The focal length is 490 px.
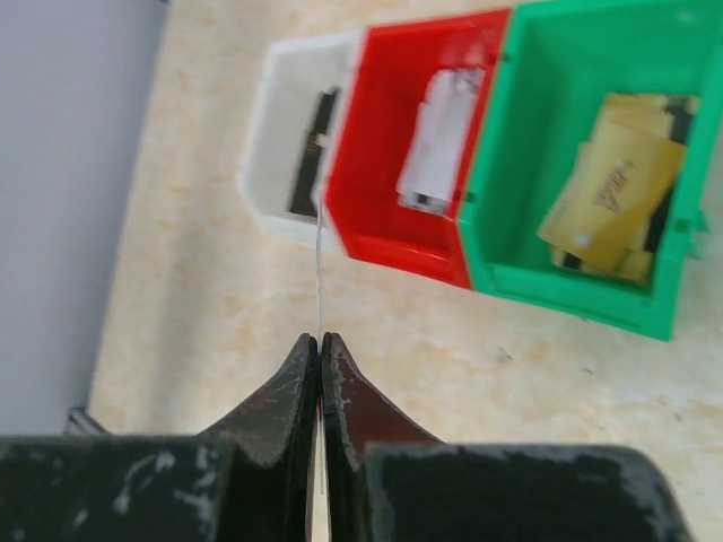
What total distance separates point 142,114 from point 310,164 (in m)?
0.497

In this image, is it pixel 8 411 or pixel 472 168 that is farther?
pixel 8 411

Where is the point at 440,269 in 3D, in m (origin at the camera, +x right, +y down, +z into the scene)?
(0.057, -0.001, 0.360)

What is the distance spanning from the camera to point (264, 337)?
1.718 feet

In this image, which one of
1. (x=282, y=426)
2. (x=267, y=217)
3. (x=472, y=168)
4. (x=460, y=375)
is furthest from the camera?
(x=267, y=217)

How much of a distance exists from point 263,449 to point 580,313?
10.98 inches

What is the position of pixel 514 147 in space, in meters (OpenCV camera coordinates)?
(0.099, -0.081, 0.324)

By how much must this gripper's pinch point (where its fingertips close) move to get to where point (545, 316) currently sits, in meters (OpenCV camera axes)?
(0.140, 0.010, 0.199)

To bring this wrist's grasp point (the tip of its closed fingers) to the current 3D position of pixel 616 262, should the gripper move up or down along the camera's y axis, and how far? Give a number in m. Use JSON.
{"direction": "up", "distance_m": 0.027}

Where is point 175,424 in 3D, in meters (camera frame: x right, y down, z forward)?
(-0.237, 0.195, 0.606)

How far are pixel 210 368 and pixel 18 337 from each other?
0.382m

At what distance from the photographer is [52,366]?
2.519 ft

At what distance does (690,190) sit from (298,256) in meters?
0.349

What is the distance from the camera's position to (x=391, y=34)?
366 millimetres

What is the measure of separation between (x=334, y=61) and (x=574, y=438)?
1.169 ft

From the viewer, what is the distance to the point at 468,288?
0.351 m

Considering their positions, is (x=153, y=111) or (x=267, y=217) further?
(x=153, y=111)

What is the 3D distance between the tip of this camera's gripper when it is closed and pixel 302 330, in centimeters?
34.7

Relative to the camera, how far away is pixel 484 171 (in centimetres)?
30.4

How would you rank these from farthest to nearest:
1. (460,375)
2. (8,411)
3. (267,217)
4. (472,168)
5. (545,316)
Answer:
1. (8,411)
2. (267,217)
3. (460,375)
4. (545,316)
5. (472,168)

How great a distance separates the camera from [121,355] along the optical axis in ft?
2.349

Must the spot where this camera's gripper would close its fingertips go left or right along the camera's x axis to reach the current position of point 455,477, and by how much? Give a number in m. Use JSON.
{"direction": "right", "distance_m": 0.019}

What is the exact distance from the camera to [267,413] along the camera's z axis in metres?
0.084

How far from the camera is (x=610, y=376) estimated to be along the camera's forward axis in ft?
1.041

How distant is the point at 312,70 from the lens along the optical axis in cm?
46.3

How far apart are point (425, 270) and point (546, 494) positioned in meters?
0.340
